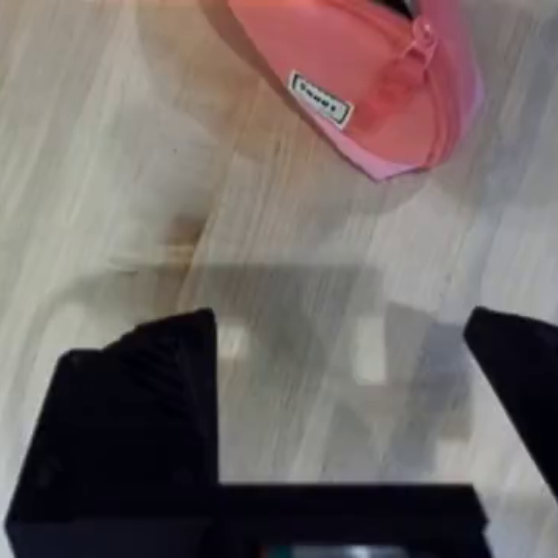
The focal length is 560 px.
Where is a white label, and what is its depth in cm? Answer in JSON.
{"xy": [316, 98], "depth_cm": 29.2}
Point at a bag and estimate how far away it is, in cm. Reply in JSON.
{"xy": [371, 61], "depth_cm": 24.8}
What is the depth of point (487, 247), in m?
0.316
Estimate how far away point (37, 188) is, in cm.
32.8
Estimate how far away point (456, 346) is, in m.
0.313
